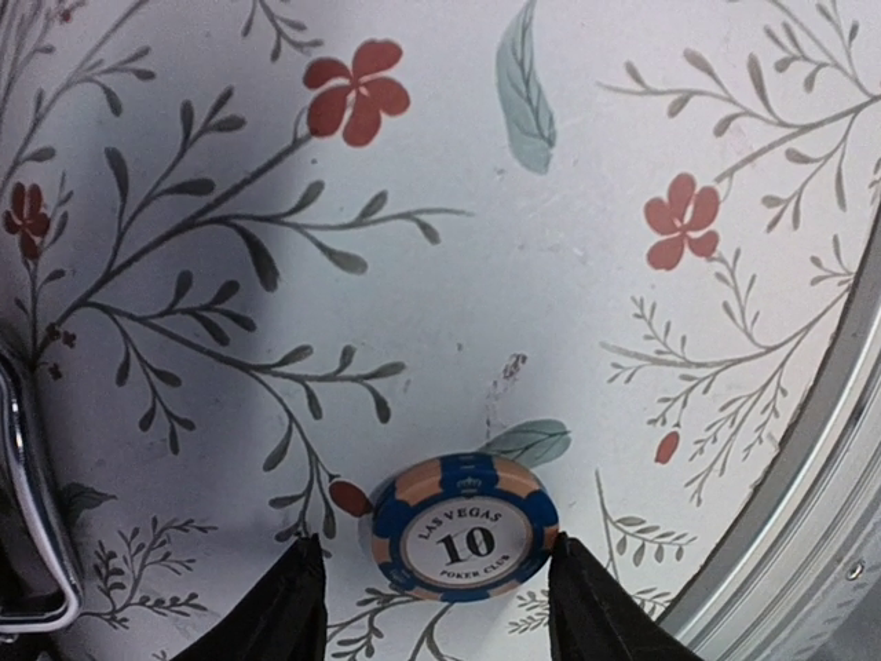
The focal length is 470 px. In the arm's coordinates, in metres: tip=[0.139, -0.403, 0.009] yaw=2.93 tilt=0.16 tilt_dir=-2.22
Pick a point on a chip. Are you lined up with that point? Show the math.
Chip: at (465, 523)
Going straight down, the gripper lands at: (438, 560)
Error right in the picture ≈ 0.006 m
Error up in the picture ≈ 0.012 m
Picture right, in the arm's axes = (cos(yaw), sin(yaw)) = (cos(2.93), sin(2.93)) = (-0.978, 0.210)
Picture up, in the arm's axes = (-sin(yaw), cos(yaw)) = (-0.210, -0.978)
Move = error right × picture right + error up × picture up = 0.006 × (-0.978, 0.210) + 0.012 × (-0.210, -0.978) = (-0.008, -0.010) m
Goal = tip + move = (0.139, -0.403) + (-0.008, -0.010) = (0.131, -0.413) m
Distance to move = √((-0.008)² + (-0.010)²) = 0.013 m
Lined up (within 0.02 m)? 0.013 < 0.02, so yes
